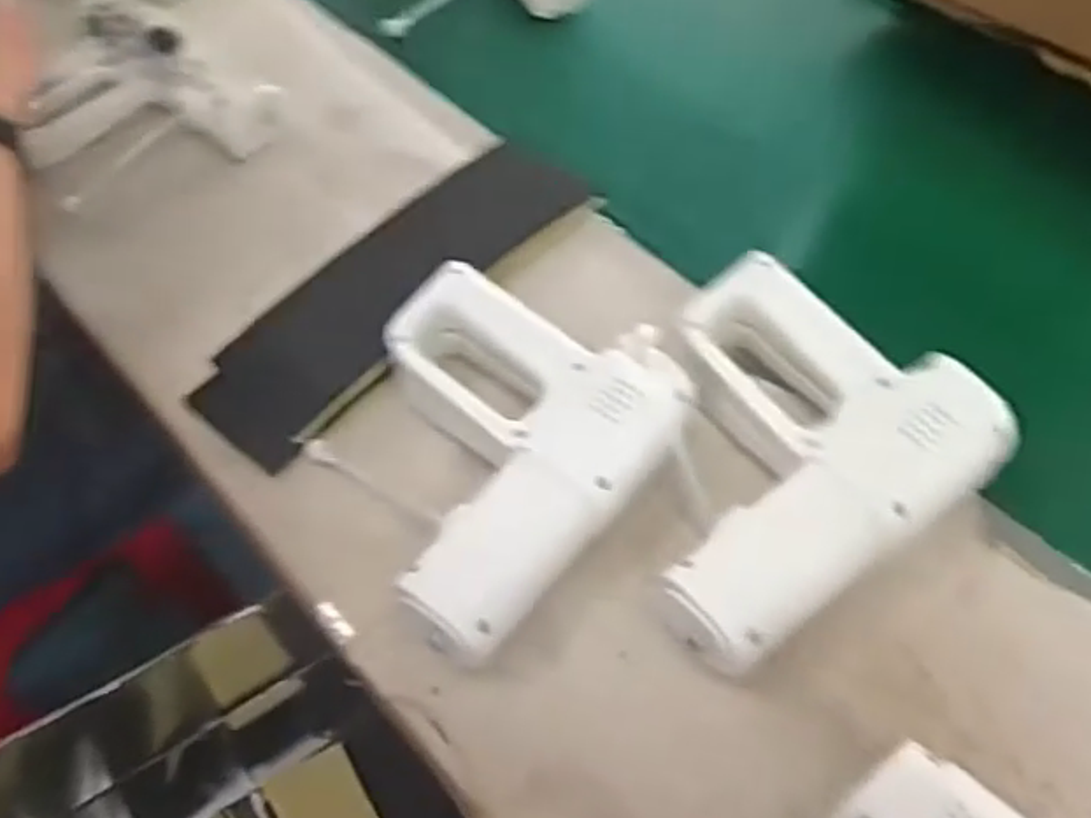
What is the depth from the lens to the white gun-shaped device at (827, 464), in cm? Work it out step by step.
Edge pixels: (666, 620), (978, 375)
True size across the line of sight ≈ 22.9 cm
Size in pixels = √((978 − 666)² + (620 − 375)²) = 397 px
Focal length ≈ 980 px
Depth = focal length × true size / size in pixels = 980 × 22.9 / 397 = 56.5 cm
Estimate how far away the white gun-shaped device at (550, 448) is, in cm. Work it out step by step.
Edge pixels: (472, 266), (472, 667)
True size across the line of sight ≈ 24.0 cm
Size in pixels = 667 − 266 = 401 px
Depth = focal length × true size / size in pixels = 980 × 24.0 / 401 = 58.7 cm
